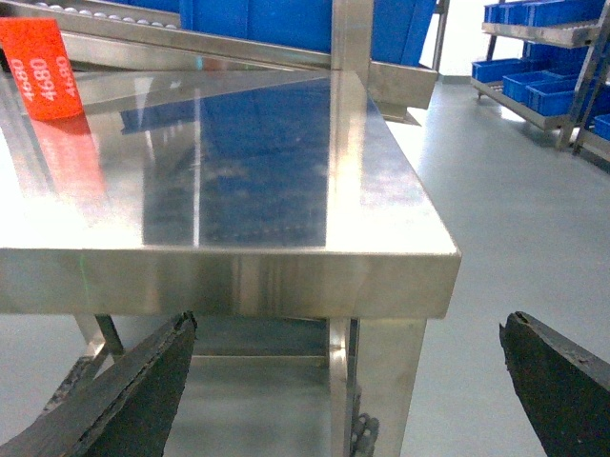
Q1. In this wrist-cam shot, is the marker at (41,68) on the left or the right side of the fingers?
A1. left

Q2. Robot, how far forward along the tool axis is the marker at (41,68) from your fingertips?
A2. about 29.4 cm

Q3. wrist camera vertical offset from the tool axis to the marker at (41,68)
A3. up by 3.1 cm

